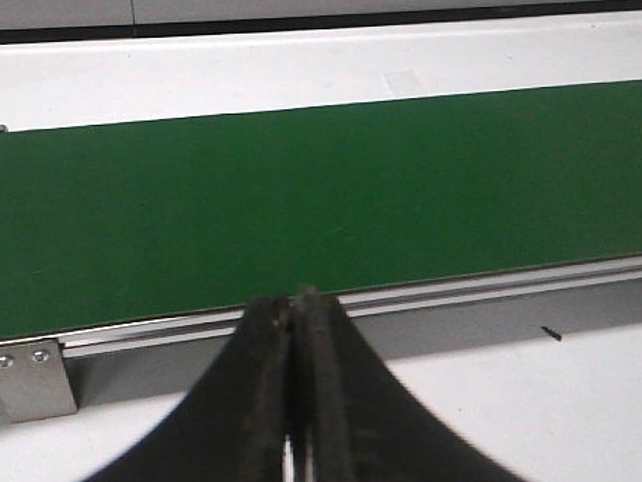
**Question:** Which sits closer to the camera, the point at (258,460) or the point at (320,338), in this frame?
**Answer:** the point at (258,460)

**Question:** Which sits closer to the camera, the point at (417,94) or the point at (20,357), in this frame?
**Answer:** the point at (20,357)

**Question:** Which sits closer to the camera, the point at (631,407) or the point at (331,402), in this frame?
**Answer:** the point at (331,402)

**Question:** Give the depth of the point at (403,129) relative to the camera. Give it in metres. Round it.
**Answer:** 0.44 m

